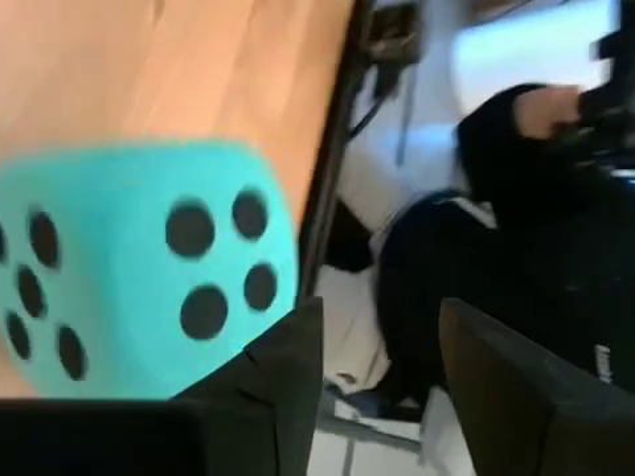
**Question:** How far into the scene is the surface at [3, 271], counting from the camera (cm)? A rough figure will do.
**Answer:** 14

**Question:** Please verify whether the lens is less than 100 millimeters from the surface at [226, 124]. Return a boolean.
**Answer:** False

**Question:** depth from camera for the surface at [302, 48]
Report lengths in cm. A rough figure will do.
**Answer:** 30

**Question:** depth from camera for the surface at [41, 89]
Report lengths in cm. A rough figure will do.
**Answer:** 16

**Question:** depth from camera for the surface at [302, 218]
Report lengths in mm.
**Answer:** 301

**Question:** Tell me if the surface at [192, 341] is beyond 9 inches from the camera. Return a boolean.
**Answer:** False

